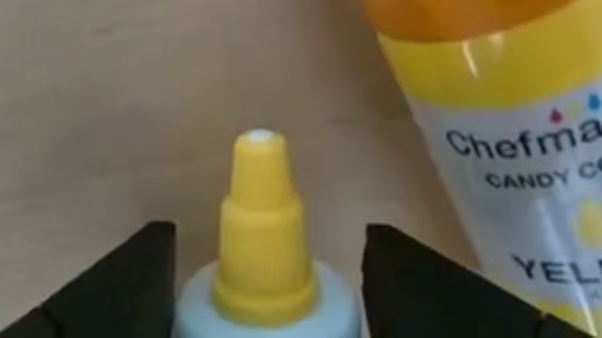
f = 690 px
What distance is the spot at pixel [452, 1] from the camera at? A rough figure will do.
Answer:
8 cm
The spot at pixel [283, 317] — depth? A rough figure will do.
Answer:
9 cm
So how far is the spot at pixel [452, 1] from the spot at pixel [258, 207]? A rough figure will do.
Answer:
3 cm
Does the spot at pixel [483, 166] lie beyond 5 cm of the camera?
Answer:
yes
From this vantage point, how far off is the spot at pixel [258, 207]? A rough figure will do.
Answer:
9 cm
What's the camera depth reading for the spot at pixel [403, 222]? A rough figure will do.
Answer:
13 cm
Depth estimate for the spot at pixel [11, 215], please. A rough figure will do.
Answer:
10 cm
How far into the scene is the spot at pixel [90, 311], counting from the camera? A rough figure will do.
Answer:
7 cm
